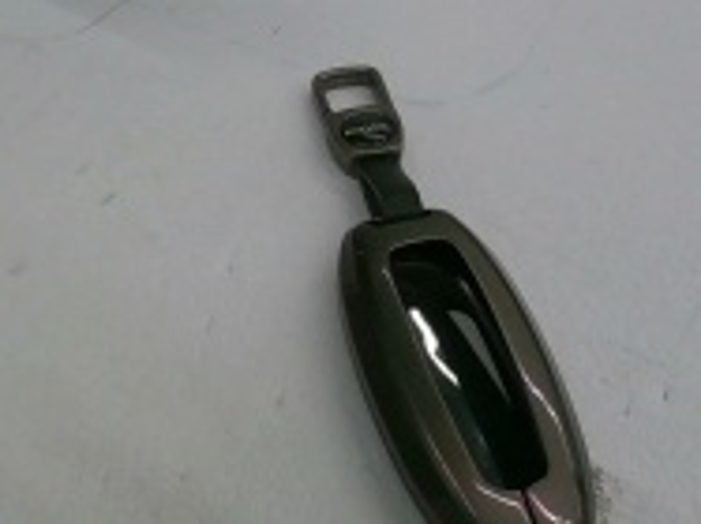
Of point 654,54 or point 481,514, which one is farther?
point 654,54

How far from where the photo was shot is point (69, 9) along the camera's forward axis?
0.921ft

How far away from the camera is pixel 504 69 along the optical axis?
0.269 m

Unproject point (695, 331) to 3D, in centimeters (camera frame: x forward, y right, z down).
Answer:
(20.8, 8.2, 1.7)

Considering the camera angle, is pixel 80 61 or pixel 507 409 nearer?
pixel 507 409

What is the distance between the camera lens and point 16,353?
191mm

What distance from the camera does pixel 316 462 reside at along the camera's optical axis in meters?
0.179

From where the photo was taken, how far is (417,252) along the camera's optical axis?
197 millimetres

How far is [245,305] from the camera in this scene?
20.5cm

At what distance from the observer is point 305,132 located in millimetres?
246

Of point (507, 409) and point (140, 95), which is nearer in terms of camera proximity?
point (507, 409)

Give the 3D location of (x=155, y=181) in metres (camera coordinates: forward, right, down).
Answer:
(0.230, -0.056, -0.023)

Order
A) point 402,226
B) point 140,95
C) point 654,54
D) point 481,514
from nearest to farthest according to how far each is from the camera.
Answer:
point 481,514
point 402,226
point 140,95
point 654,54

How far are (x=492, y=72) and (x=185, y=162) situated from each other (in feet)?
0.333

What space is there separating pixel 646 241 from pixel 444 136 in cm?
6.3

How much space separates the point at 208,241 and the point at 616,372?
106 millimetres

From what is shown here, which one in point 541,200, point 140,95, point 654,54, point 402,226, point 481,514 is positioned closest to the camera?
point 481,514

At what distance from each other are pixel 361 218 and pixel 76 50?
118 millimetres

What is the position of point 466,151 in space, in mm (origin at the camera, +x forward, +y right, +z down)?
(244, 32, -32)

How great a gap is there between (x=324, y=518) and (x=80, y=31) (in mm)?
189

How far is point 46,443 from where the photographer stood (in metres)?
0.177

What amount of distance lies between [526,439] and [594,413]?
27mm

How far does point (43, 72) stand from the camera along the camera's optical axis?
0.258m
